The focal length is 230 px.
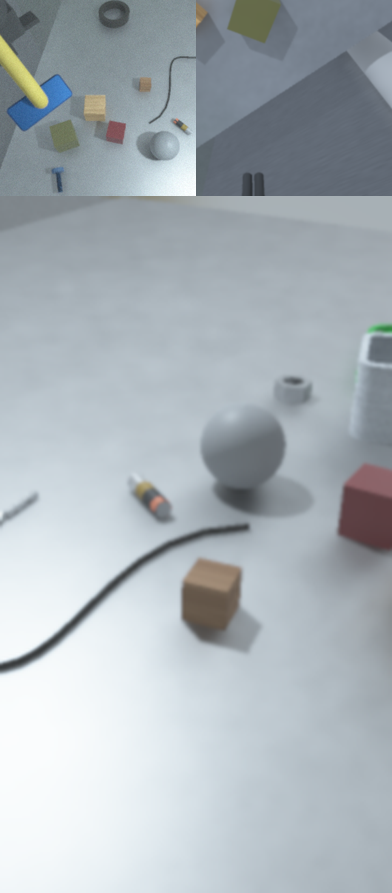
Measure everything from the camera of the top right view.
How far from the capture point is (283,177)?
70.7cm

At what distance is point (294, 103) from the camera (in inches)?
37.31

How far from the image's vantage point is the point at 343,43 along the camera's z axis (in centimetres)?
38.7

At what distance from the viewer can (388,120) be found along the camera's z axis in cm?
64.4

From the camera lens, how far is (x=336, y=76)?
35.67 inches

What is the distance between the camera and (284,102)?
3.260 feet

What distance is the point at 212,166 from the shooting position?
0.977 metres

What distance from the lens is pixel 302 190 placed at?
25.09 inches

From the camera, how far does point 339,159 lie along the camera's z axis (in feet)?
2.101
